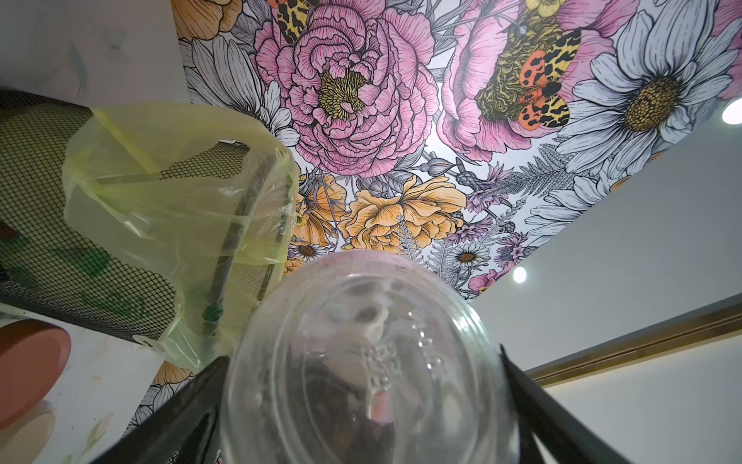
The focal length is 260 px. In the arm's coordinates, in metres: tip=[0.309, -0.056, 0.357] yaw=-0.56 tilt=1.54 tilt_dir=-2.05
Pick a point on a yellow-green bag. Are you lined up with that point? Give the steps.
Yellow-green bag: pixel (202, 229)
Spot straight below the gripper: (247, 340)
Gap right in the image ≈ -0.025 m
Gap up in the image ≈ -0.096 m, ignoring height (the point only appears above the landing spot because of the viewpoint)
Image right, in the arm's axes = (cos(yaw), sin(yaw)) = (cos(-0.56), sin(-0.56)) = (0.847, -0.531)
Image up, in the arm's axes = (-sin(yaw), cos(yaw)) = (0.531, 0.847)
Move = gap right * image right + gap up * image up = -0.025 * (0.847, -0.531) + (-0.096) * (0.531, 0.847) = (-0.072, -0.068) m
New position = tip + move = (0.309, -0.056) + (-0.072, -0.068) = (0.237, -0.124) m
Length of the move = sqrt((-0.072)^2 + (-0.068)^2) = 0.099 m
Lined up (within 0.02 m)? 0.099 >= 0.02, so no
